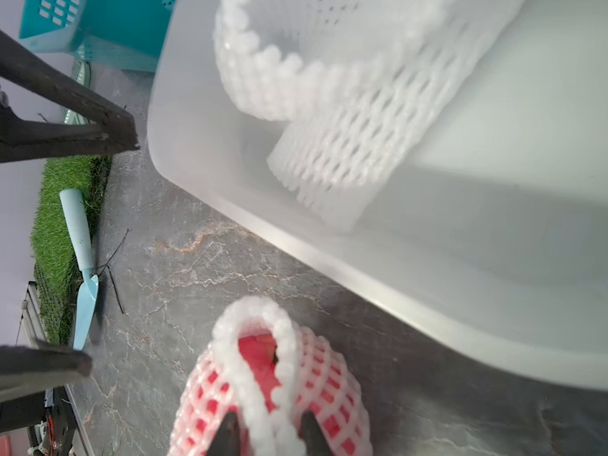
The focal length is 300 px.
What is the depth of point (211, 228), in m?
0.24
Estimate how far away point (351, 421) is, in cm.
10.6
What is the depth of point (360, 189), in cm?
12.1
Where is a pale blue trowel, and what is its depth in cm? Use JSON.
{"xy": [71, 195], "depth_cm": 39.0}
